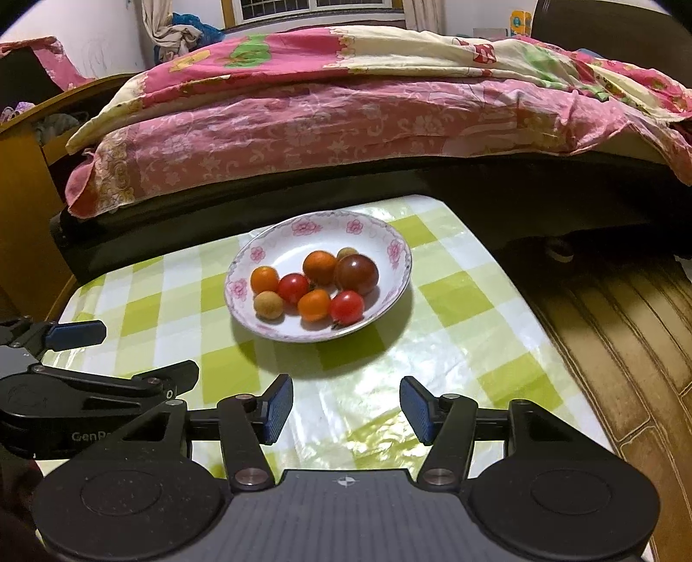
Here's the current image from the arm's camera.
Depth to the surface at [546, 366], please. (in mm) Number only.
228
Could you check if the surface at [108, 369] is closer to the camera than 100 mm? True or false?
false
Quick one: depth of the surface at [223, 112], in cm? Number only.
32.9
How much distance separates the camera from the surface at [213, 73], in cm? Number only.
34.6
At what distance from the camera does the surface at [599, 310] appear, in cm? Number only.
59.4
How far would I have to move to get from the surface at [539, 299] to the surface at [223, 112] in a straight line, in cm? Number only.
71.5
